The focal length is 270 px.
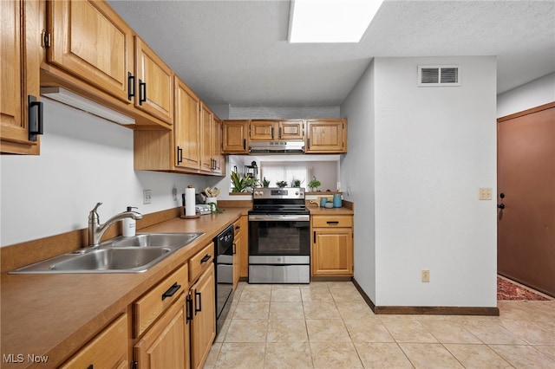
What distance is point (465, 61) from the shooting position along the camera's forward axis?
2.57 metres

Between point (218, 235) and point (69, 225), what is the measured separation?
969 millimetres

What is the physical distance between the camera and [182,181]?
3232 millimetres

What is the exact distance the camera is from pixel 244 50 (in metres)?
2.41

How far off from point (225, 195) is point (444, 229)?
2.80 metres

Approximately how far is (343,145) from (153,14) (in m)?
2.65

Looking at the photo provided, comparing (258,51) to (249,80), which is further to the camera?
(249,80)

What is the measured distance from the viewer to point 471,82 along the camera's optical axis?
257 cm

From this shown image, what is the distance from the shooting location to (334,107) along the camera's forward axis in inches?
164

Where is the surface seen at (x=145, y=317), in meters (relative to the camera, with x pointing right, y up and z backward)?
(-0.50, -0.50, -1.02)

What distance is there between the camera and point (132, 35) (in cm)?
154

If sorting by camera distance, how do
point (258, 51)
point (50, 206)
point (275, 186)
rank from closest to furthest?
1. point (50, 206)
2. point (258, 51)
3. point (275, 186)

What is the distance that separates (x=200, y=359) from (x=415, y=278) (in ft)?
6.68

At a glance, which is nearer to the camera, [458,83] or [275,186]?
[458,83]

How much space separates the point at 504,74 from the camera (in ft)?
9.87

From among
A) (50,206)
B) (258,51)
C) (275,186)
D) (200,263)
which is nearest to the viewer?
(50,206)

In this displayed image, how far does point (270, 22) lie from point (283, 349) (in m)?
2.43

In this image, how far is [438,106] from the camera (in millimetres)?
2580

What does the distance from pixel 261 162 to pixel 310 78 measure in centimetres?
163

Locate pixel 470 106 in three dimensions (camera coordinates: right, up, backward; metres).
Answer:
(1.83, 0.74, -2.56)

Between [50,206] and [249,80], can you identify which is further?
[249,80]

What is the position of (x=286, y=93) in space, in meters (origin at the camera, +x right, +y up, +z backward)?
(0.12, 1.19, -3.54)

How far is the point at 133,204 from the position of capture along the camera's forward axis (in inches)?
84.4
